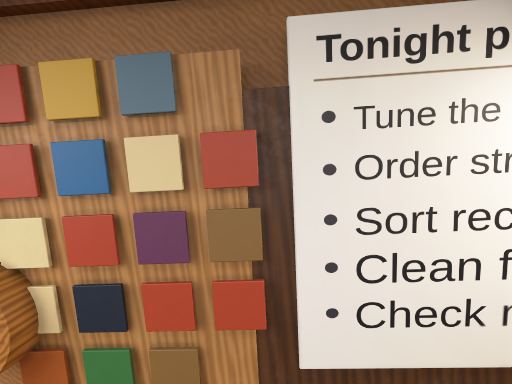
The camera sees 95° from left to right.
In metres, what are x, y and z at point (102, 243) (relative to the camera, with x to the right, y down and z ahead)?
(-0.525, 0.176, 0.802)

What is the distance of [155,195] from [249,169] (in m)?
0.335

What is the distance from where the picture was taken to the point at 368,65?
0.713 m

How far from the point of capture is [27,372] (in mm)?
877

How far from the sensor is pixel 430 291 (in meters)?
0.786

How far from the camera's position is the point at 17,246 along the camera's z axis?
0.818 metres

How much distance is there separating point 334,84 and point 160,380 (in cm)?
118.4

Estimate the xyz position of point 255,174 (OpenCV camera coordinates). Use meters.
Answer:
(-0.002, -0.056, 0.750)

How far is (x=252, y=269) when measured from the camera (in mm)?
815

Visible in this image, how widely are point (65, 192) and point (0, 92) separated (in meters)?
0.374

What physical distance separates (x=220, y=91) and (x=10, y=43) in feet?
2.705

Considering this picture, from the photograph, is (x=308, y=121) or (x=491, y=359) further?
(x=491, y=359)

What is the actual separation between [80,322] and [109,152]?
61.9 cm

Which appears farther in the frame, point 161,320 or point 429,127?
point 161,320

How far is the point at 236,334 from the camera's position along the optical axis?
843mm

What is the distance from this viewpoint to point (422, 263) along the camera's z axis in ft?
2.546

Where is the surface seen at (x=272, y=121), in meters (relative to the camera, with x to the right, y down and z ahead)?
(0.053, -0.226, 0.753)

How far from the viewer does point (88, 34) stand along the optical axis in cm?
84.1

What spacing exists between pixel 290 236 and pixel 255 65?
0.609 meters

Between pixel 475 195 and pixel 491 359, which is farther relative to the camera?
pixel 491 359

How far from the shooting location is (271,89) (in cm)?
74.1
